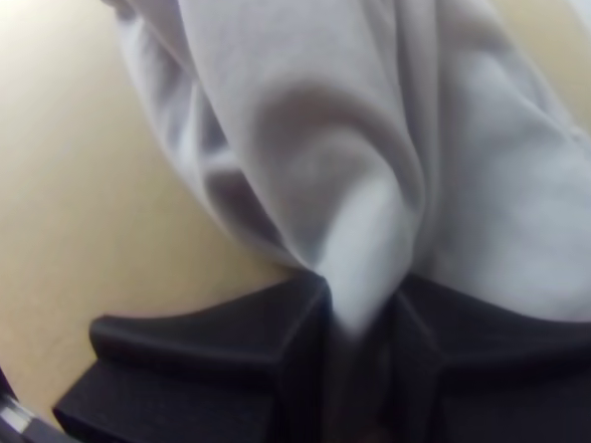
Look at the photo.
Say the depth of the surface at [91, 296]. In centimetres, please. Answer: approx. 9.4 cm
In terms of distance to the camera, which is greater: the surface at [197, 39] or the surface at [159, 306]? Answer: the surface at [159, 306]
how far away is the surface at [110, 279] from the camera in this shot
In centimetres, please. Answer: approx. 9.6 cm
